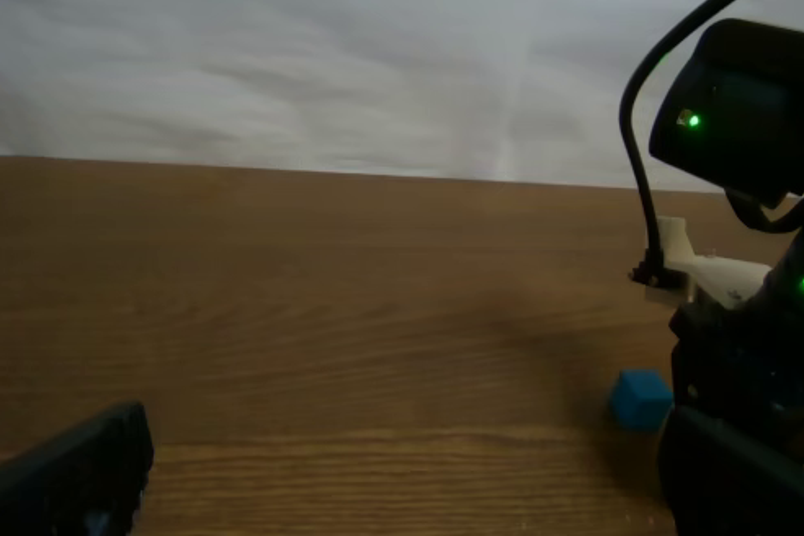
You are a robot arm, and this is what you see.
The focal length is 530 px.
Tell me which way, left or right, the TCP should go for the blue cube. My answer: right.
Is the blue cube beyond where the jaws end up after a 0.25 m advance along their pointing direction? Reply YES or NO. NO
